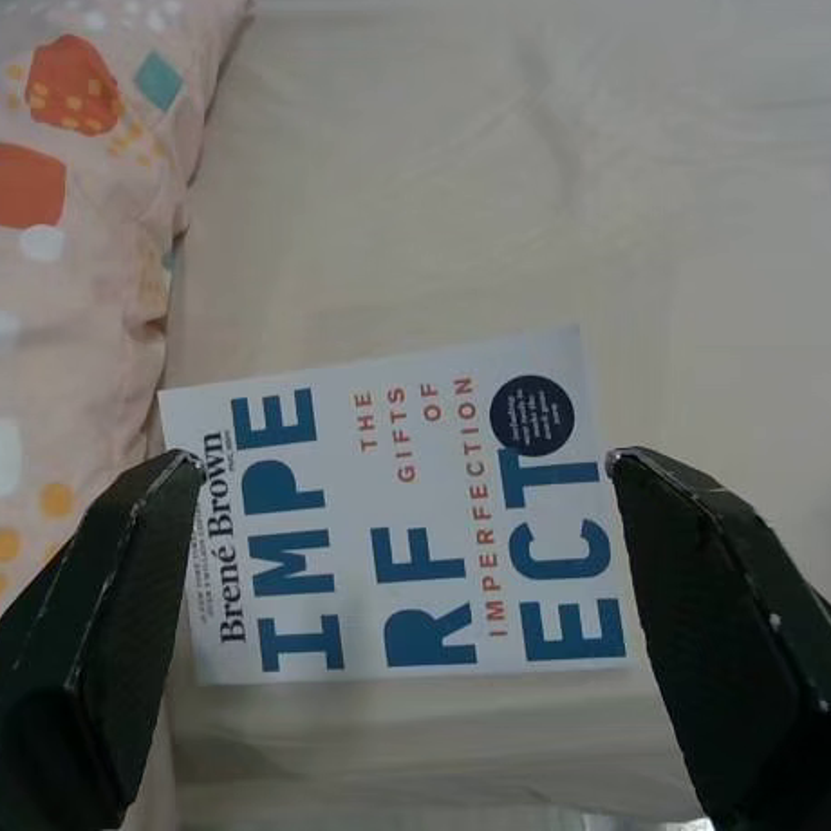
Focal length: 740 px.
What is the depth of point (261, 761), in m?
0.353
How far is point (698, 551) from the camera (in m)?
0.085
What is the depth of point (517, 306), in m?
0.412
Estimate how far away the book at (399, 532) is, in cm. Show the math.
True size ≈ 14.6 cm
Opposite edges: (372, 359), (422, 677)
Size in pixels = √((422 − 372)² + (677 − 359)²) = 322 px
Depth = focal length × true size / size in pixels = 740 × 14.6 / 322 = 33.6 cm
